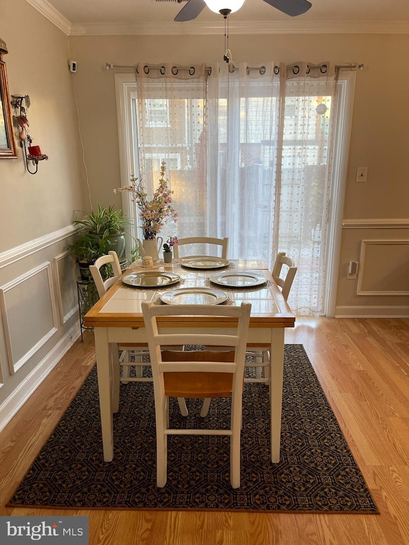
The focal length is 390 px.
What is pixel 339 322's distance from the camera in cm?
382

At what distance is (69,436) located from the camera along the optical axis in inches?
85.5

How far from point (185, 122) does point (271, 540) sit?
123 inches

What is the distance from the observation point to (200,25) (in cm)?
331

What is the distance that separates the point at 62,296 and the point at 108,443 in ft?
5.27

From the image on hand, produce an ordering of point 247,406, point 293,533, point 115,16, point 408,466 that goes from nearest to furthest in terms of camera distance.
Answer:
point 293,533, point 408,466, point 247,406, point 115,16

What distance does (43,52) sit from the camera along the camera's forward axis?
2.91 metres

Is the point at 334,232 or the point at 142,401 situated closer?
the point at 142,401

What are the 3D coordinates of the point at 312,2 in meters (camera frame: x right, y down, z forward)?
(0.82, -2.04, 2.95)

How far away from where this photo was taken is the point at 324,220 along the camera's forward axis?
3.69 metres

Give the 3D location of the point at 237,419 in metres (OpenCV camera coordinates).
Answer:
(0.15, 0.65, 1.72)

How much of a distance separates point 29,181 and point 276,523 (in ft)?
8.12

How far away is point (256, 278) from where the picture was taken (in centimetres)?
228

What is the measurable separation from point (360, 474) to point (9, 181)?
255 centimetres

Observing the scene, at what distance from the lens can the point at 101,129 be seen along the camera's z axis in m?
3.55

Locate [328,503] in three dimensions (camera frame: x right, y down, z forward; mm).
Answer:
(550, 1020, 1728)

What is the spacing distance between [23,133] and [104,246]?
104cm

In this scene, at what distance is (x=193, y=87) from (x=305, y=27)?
1060mm

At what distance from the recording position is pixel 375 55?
3.40 m

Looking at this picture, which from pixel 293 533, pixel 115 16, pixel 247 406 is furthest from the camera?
pixel 115 16

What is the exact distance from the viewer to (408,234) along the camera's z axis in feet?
12.3

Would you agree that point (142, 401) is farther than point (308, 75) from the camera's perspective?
No

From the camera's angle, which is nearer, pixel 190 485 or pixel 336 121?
pixel 190 485
